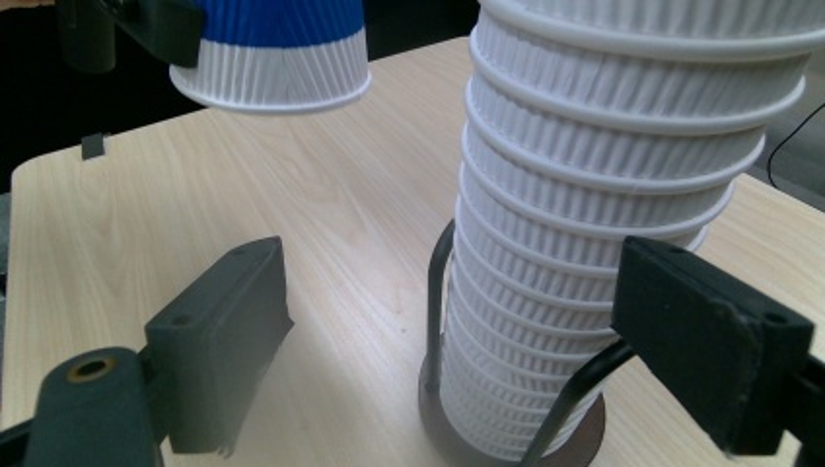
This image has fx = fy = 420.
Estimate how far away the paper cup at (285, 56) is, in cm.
14.6
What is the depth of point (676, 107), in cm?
8.8
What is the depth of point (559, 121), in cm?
9.7
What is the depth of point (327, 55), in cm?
14.6
